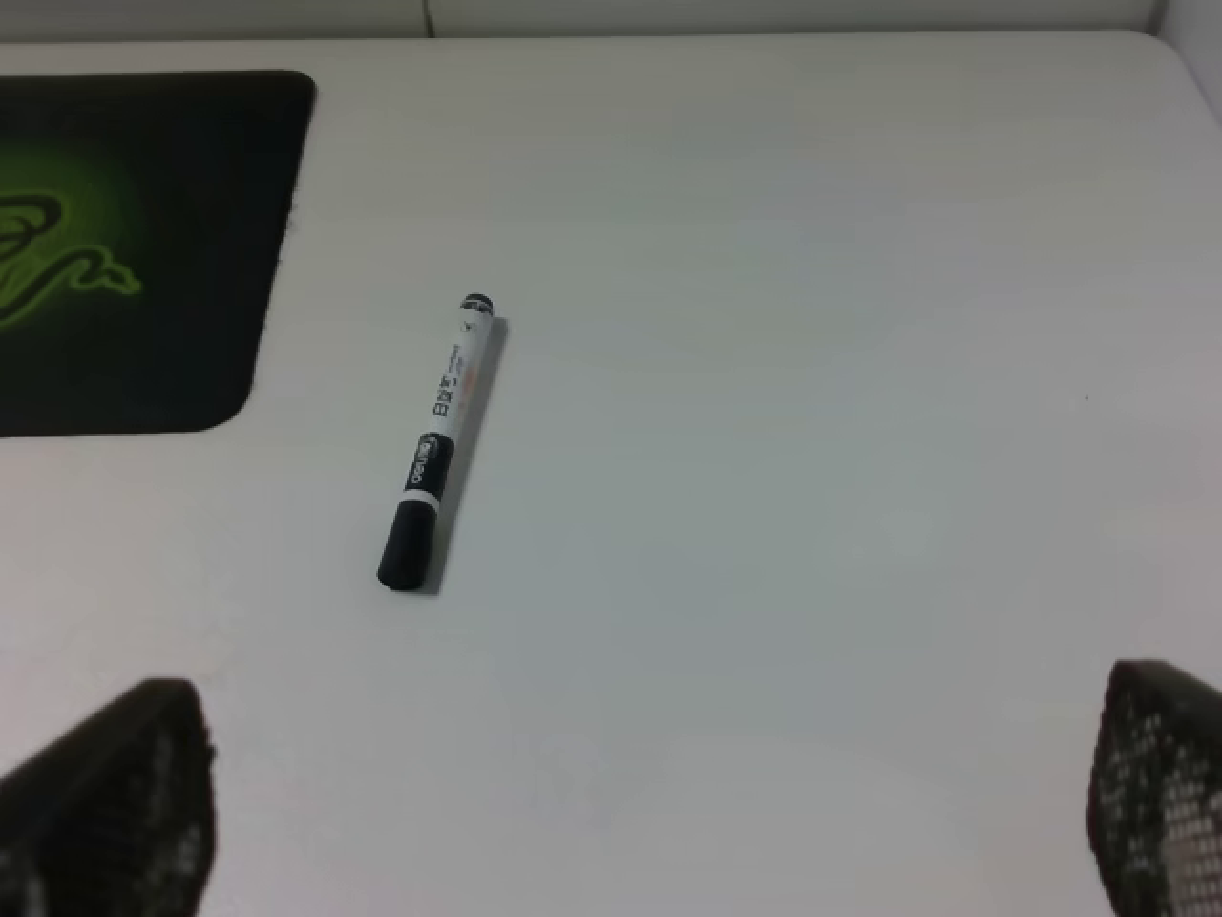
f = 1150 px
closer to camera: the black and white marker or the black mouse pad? The black and white marker is the nearer one.
